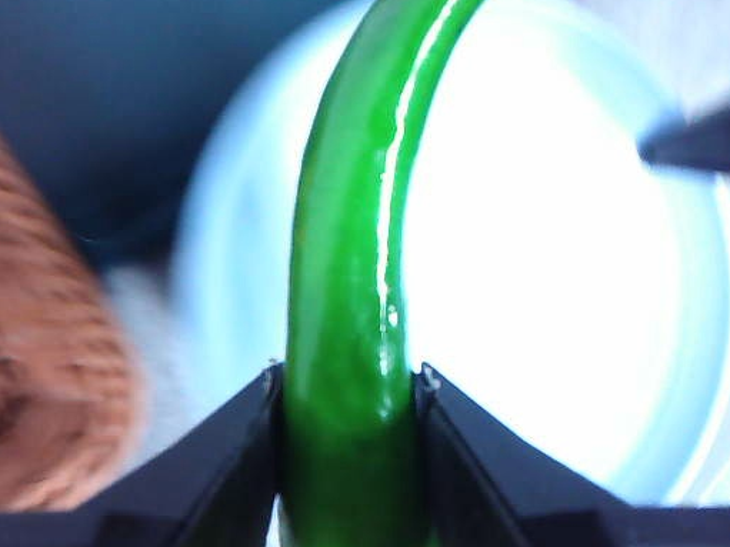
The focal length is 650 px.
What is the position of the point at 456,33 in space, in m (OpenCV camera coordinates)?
(0.017, -0.045, 0.122)

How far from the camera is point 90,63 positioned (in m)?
0.287

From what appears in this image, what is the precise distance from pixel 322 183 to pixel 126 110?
0.689 ft

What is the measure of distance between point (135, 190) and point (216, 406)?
19.9 cm

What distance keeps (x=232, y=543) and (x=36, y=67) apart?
0.841 ft

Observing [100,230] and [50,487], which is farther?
[100,230]

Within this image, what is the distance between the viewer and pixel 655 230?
32.3 cm

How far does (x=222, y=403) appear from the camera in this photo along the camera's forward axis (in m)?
0.111

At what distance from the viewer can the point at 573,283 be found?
0.906 feet

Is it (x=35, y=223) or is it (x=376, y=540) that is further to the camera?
(x=35, y=223)

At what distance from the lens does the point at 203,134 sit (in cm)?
29.8

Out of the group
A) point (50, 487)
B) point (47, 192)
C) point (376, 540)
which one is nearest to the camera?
point (376, 540)

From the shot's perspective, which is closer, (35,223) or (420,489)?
(420,489)

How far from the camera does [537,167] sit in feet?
0.873

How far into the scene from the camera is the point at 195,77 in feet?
0.991

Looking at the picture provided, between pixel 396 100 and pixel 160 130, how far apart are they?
20.6 cm

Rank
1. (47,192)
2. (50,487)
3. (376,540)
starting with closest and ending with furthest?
1. (376,540)
2. (50,487)
3. (47,192)

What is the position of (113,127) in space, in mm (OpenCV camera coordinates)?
(-112, -65, 285)

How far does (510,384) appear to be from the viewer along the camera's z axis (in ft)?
0.862

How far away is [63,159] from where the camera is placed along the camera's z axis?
27.6cm

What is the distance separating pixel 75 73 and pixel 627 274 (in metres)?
0.267

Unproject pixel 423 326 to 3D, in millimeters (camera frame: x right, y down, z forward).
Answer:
(22, 20, 249)
